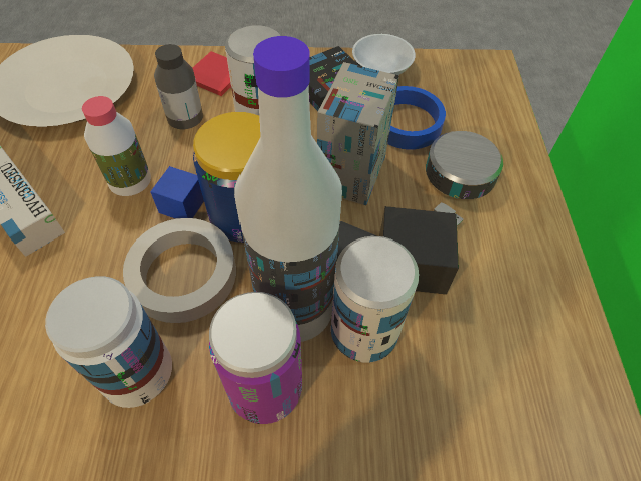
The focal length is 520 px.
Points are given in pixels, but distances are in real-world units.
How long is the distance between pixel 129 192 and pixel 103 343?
27.0cm

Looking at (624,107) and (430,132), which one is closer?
(430,132)

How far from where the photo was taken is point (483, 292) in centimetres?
53.4

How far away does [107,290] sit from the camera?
1.261 ft

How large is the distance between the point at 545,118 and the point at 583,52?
455mm

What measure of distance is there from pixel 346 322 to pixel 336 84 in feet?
0.802

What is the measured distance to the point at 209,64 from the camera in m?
0.714

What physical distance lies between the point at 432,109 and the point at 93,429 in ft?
1.719

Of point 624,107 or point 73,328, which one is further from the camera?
point 624,107

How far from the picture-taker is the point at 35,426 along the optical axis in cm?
45.6

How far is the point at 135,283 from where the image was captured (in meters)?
0.507

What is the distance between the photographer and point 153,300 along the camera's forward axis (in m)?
0.497

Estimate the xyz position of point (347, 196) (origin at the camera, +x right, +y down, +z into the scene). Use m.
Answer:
(0.031, -0.050, 0.590)

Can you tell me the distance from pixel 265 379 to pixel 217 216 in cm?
21.2

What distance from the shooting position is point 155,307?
493 millimetres

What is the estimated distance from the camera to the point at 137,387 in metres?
0.431

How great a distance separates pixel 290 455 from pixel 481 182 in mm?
344

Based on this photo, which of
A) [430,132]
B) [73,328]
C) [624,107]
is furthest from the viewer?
[624,107]

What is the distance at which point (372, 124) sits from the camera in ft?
1.609

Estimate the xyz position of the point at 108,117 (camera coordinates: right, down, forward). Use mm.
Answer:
(-211, -123, 513)

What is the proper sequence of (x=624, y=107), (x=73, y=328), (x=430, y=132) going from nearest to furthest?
1. (x=73, y=328)
2. (x=430, y=132)
3. (x=624, y=107)

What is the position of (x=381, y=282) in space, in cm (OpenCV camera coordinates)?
(4.7, 3.2, 40.0)
